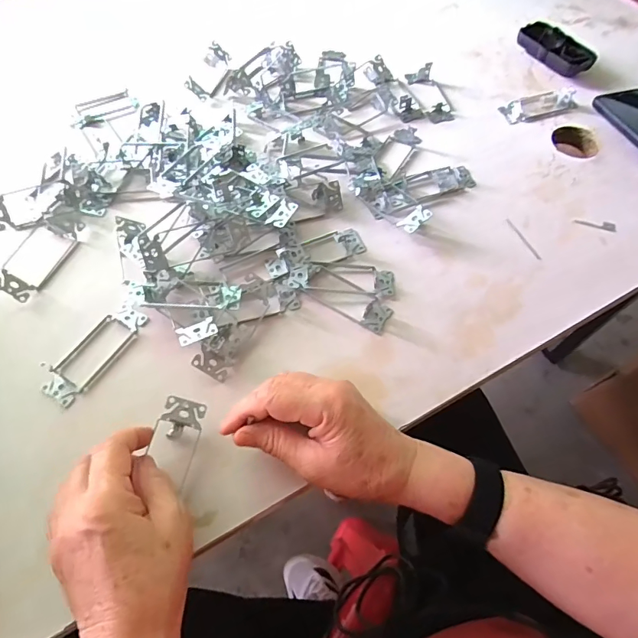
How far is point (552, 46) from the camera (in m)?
0.620
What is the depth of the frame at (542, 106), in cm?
58.7
